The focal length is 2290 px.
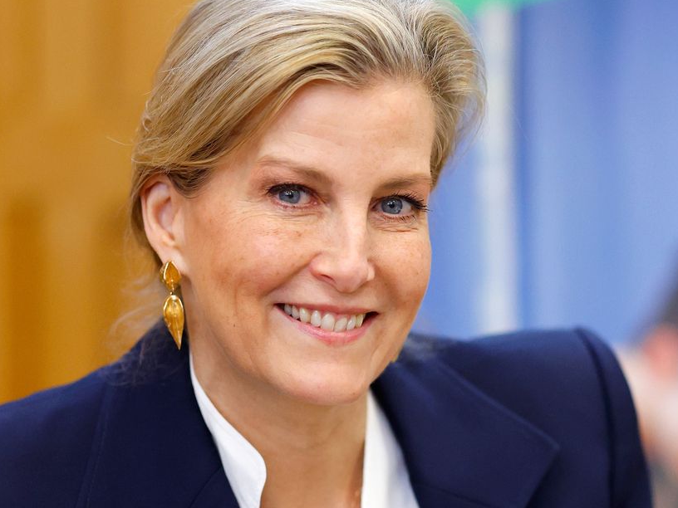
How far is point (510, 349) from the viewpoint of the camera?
3.74 metres

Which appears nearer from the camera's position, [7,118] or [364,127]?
[364,127]

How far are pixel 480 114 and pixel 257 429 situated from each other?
591 millimetres

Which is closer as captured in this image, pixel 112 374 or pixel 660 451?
pixel 112 374

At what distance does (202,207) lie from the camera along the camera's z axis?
9.44 ft

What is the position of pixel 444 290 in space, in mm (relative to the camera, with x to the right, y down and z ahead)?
(228, 78, 4926)

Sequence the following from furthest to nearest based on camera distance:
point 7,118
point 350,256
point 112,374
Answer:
1. point 7,118
2. point 112,374
3. point 350,256

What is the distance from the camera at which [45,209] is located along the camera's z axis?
14.6 ft

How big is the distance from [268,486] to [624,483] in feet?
2.21

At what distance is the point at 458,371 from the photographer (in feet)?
12.2

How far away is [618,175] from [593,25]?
320 mm

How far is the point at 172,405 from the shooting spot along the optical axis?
10.4ft

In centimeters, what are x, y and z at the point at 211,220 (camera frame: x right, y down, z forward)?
(-16, -4, 284)

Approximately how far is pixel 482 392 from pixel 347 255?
0.98m

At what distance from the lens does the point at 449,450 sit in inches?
136

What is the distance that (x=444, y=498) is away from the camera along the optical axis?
334 cm

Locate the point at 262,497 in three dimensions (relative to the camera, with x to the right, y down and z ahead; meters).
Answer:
(-0.11, 0.34, 3.19)

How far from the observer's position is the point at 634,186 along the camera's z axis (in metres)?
4.82

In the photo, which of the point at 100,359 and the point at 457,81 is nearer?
the point at 457,81

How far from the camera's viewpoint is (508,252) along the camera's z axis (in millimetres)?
4873

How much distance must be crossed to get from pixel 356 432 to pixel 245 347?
563 mm

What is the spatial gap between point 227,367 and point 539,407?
68cm

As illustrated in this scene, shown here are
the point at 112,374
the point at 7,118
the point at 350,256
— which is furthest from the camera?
the point at 7,118
